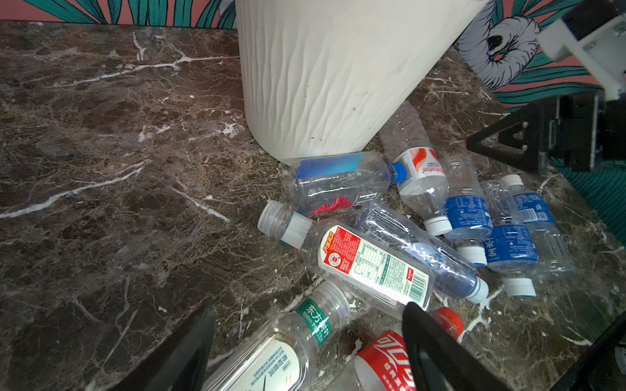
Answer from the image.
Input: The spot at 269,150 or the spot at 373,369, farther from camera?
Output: the spot at 269,150
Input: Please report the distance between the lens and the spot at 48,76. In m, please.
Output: approximately 0.312 metres
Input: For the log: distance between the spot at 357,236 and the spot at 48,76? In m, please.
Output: approximately 0.474 metres
